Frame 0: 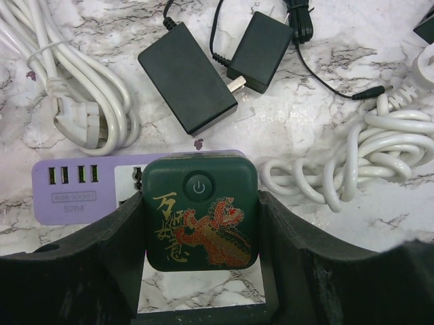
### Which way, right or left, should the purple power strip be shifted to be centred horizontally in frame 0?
Right

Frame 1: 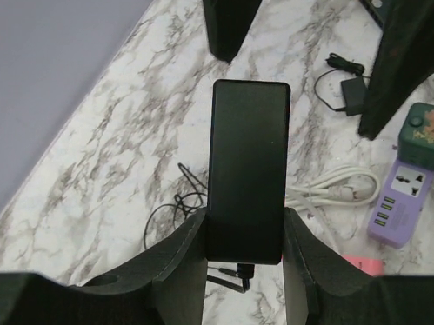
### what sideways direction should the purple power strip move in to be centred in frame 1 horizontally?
Left

